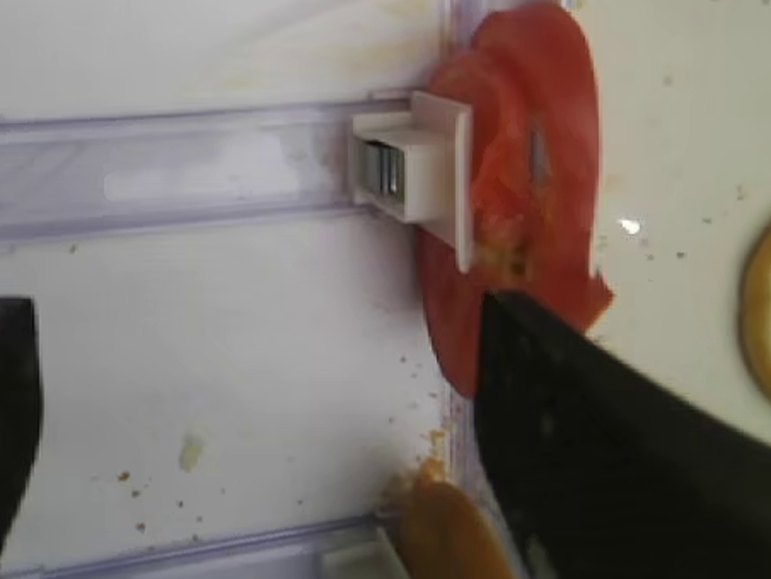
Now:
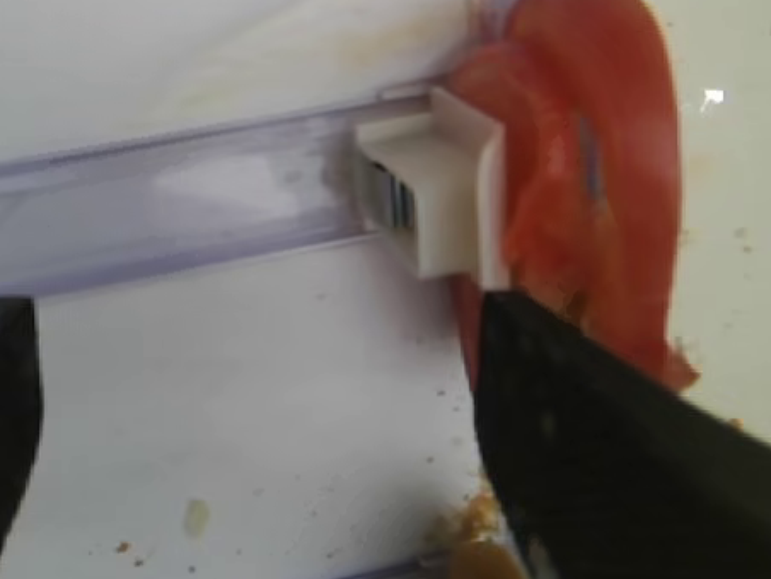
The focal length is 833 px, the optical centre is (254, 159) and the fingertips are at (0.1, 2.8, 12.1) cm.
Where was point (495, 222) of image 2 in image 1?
[465, 177]
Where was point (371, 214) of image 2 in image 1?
[360, 187]
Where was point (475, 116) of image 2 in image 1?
[449, 104]
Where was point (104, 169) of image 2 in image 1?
[152, 131]
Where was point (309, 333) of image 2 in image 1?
[300, 292]
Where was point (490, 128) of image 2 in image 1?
[462, 109]
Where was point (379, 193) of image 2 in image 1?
[369, 169]
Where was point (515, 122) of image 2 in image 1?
[483, 101]
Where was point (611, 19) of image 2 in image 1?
[554, 32]
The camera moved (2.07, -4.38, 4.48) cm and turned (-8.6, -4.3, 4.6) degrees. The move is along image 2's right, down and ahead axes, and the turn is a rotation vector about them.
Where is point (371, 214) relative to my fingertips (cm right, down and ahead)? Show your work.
Match in image 1: (360, 187)
Lens distortion: small
With the camera's turn undone = (360, 187) rotated by (8.6, 4.3, -4.6) degrees = (422, 50)
Disparity in y = 50 - 214 = -164 px
Pixels from centre = 50 - 159 = -109 px
Depth = (focal length * move down - pixels from centre * move ahead) / disparity = (833 * (-4.38) - (-109) * 4.48) / (-164) = (-3648.54 - (-488.32)) / (-164) = -3160.22 / (-164) = 19.3 cm
Right of the camera = (x - centre x) * depth / focal length = (371 - 254) * 19.3 / 833 = 2.7 cm
Down from the camera = (y - centre y) * depth / focal length = (214 - 159) * 19.3 / 833 = 1.3 cm
Offset = (right, down, depth) - fingertips = (2.7, 1.3, 19.3) - (0.1, 2.8, 12.1) = (2.6, -1.5, 7.2) cm
Between the fingers? no
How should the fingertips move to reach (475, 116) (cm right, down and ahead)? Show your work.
Match in image 1: (449, 104)
Lens distortion: small
With the camera's turn undone = (449, 104) rotated by (8.6, 4.3, -4.6) degrees = (511, -45)
Disparity in y = -45 - 116 = -161 px
Pixels from centre = -45 - 159 = -204 px
Depth = (focal length * move down - pixels from centre * move ahead) / disparity = (833 * (-4.38) - (-204) * 4.48) / (-161) = (-3648.54 - (-913.92)) / (-161) = -2734.62 / (-161) = 17.0 cm
Right of the camera = (x - centre x) * depth / focal length = (475 - 254) * 17.0 / 833 = 4.5 cm
Down from the camera = (y - centre y) * depth / focal length = (116 - 159) * 17.0 / 833 = -0.9 cm
Offset = (right, down, depth) - fingertips = (4.5, -0.9, 17.0) - (0.1, 2.8, 12.1) = (4.4, -3.7, 4.9) cm
Between the fingers? no
